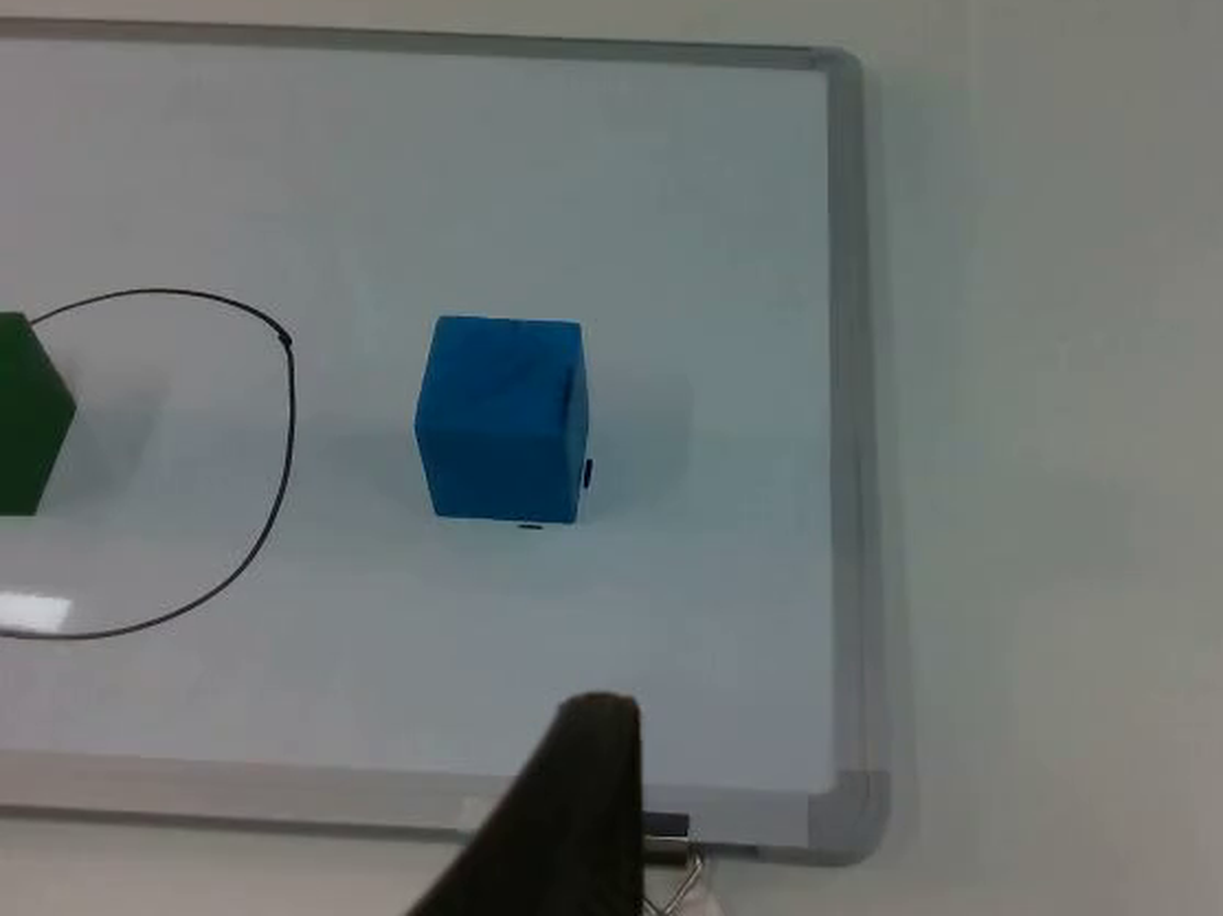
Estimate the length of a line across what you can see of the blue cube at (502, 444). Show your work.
Real span ~ 6.9 cm
Opposite edges: (502, 319), (502, 521)
Span in pixels = 521 - 319 = 202 px
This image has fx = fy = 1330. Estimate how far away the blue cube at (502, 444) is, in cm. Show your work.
Distance from the camera = focal length * real span / span in pixels = 1330 * 6.9 / 202 = 45.4 cm
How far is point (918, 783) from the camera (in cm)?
40.4
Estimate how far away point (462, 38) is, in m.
0.644
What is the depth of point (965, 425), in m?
0.495
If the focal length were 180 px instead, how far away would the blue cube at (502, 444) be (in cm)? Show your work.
Distance from the camera = focal length * real span / span in pixels = 180 * 6.9 / 202 = 6.1 cm
